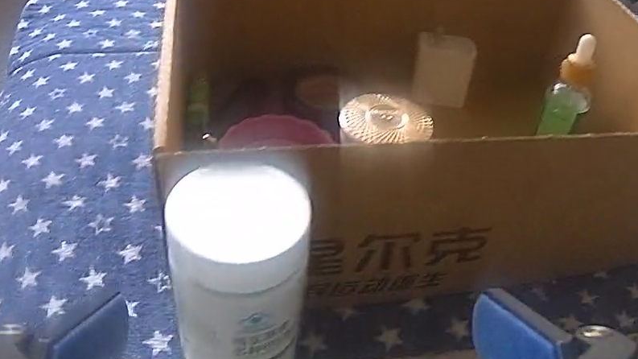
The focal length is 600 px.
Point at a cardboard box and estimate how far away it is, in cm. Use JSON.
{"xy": [485, 205], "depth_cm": 28.2}
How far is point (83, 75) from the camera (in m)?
0.472
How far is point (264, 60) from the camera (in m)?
0.463
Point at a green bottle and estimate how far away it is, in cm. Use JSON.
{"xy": [570, 96], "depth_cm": 39.5}
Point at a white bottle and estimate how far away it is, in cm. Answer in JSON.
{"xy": [235, 220], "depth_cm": 21.5}
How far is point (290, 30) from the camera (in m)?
0.451
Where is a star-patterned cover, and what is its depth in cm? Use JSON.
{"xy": [60, 216], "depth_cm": 35.5}
